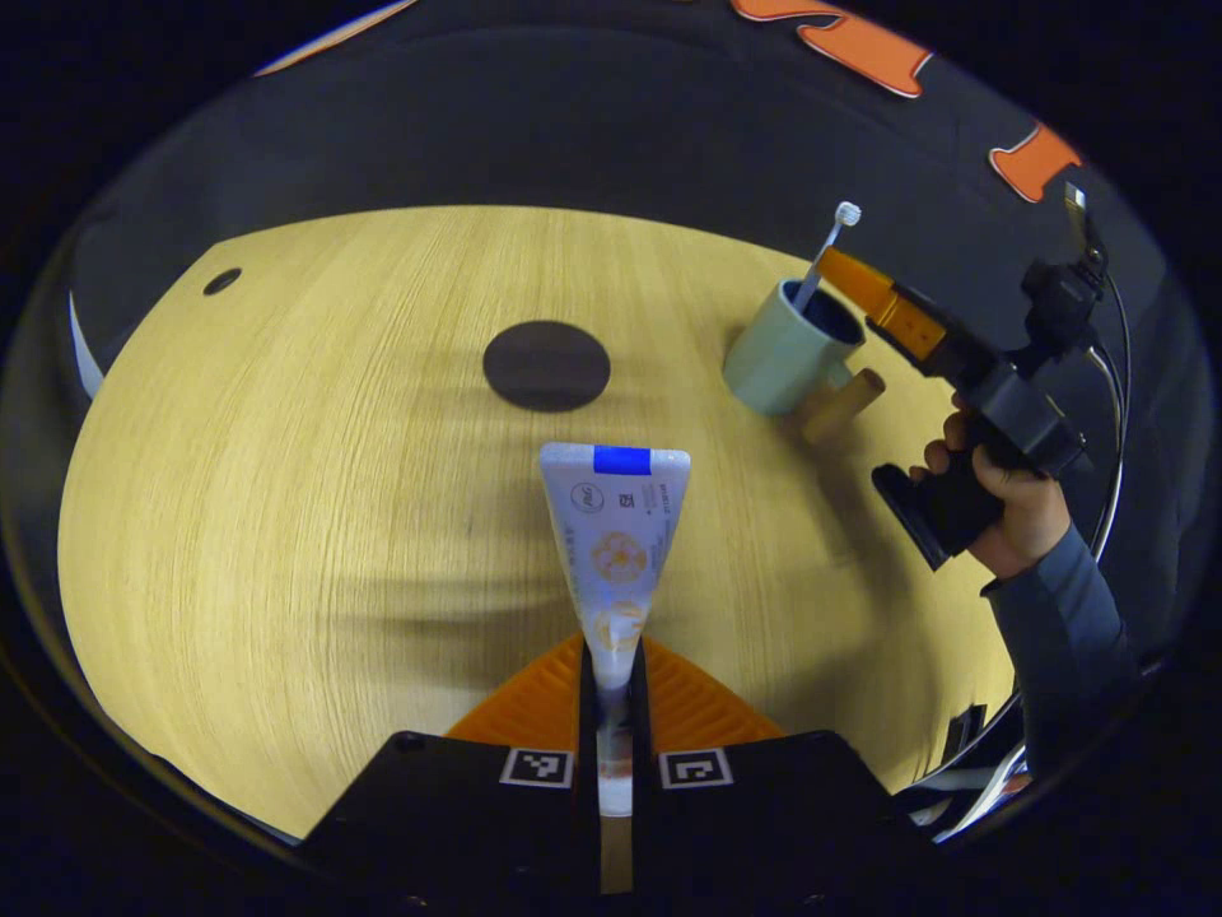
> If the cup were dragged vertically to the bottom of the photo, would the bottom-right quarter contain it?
yes
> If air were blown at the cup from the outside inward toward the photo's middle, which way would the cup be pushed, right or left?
left
